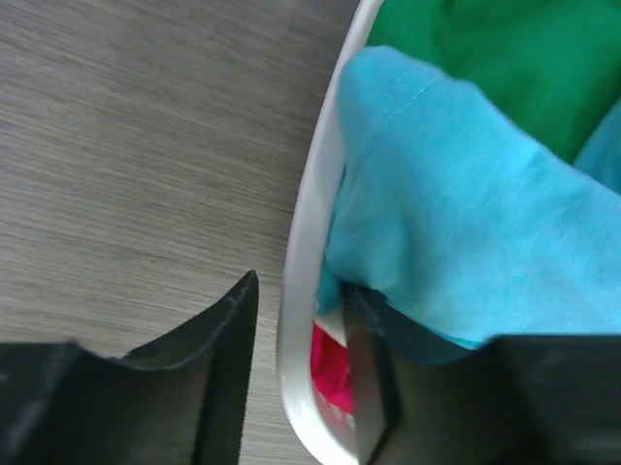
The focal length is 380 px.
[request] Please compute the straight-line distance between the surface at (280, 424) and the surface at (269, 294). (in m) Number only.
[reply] 0.089
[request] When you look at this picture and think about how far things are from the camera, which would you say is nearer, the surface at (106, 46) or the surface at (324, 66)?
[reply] surface at (106, 46)
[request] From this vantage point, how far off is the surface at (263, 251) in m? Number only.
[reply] 0.217
